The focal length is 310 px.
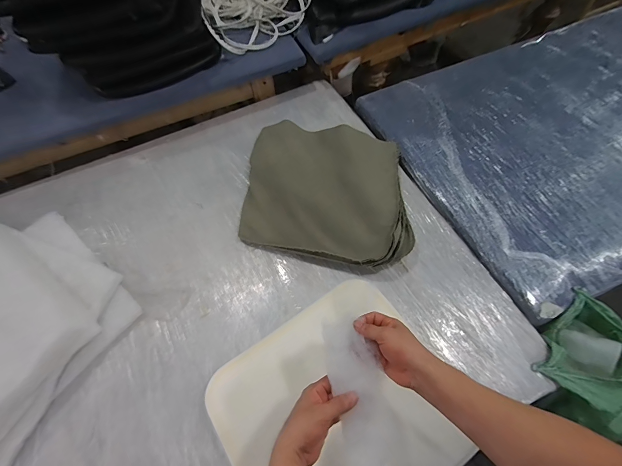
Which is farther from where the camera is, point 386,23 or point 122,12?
point 386,23

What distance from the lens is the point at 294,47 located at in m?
1.11

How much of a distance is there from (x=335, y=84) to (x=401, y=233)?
76.5cm

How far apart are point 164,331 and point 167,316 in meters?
0.04

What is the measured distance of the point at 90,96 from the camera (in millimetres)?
1015

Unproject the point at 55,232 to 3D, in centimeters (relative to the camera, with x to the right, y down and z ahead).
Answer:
(-75.3, -0.1, 87.9)

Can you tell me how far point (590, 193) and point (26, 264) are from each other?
5.015 feet

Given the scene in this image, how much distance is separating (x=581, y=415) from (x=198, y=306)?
0.91m

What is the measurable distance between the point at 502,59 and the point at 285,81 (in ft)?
4.03

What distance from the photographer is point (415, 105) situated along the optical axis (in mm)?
1082

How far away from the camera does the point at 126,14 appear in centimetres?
83.9

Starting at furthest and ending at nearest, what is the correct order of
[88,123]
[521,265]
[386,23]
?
1. [386,23]
2. [88,123]
3. [521,265]

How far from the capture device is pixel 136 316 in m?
0.77

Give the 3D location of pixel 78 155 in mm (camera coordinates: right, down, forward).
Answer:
(-838, -280, 1084)

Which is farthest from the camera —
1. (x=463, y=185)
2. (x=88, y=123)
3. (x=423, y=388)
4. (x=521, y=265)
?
(x=88, y=123)

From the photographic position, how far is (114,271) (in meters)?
0.81

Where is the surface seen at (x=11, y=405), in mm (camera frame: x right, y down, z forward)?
(-644, 371, 635)

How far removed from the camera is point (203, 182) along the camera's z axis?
989mm

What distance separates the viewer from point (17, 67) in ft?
3.60

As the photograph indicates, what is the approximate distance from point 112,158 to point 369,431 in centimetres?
110.8

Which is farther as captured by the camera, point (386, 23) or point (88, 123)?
point (386, 23)

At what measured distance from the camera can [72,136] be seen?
1.03 meters

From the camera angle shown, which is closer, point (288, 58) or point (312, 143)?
point (312, 143)
